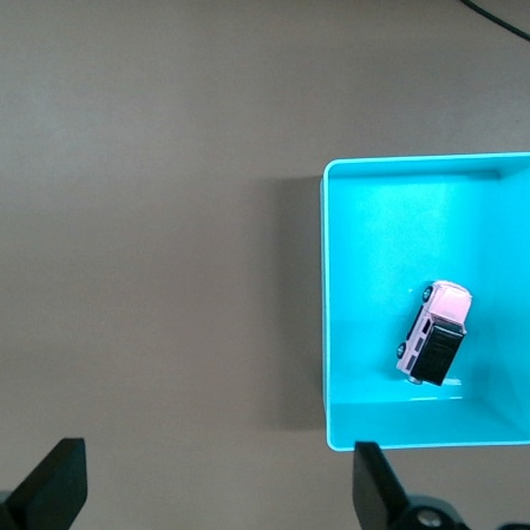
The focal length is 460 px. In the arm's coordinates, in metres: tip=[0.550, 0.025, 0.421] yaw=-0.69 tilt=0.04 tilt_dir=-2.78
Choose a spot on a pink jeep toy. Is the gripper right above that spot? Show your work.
Pink jeep toy: at (434, 333)
Going straight down, the gripper lands at: (249, 281)
Offset right in the image ≈ 0.221 m
Offset up in the image ≈ -0.059 m
Image right, in the arm's axes = (cos(yaw), sin(yaw)) = (cos(-0.69), sin(-0.69)) = (0.771, -0.637)
Image up, in the arm's axes = (-sin(yaw), cos(yaw)) = (0.637, 0.771)
Move = offset right × image right + offset up × image up = 0.221 × (0.771, -0.637) + (-0.059) × (0.637, 0.771) = (0.133, -0.186) m
Target = tip + move = (0.550, 0.025) + (0.133, -0.186) = (0.683, -0.161) m
Distance to move = √(0.133² + (-0.186)²) = 0.229 m
Lined up (within 0.02 m)? 0.229 ≥ 0.02, so no
